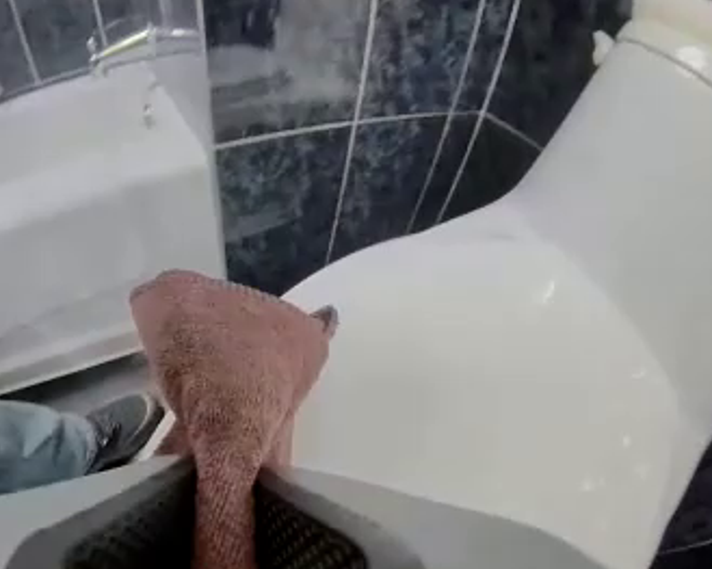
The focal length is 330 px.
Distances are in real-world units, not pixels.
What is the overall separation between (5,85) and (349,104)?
0.96 m

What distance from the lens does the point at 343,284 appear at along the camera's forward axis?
0.882ft

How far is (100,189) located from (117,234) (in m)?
0.08

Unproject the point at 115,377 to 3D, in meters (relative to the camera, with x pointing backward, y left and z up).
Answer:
(-0.551, 0.498, -0.207)

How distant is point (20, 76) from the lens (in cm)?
49.5

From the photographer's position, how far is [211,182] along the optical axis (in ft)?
1.42

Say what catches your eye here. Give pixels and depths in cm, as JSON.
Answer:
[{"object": "pink cloth", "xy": [232, 379], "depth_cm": 9.4}]

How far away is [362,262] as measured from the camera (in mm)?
289

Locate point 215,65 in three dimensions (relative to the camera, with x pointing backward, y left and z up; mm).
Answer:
(-313, 142, 257)

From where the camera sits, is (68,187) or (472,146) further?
(472,146)

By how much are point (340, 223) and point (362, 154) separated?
0.15 metres

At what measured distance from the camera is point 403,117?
0.56 meters

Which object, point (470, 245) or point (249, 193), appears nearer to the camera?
point (470, 245)

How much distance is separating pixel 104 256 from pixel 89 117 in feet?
1.57

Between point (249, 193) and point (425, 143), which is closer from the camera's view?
point (249, 193)

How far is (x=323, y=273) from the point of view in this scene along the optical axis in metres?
0.27

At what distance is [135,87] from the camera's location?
62.3 centimetres

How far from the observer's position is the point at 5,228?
27.1 cm
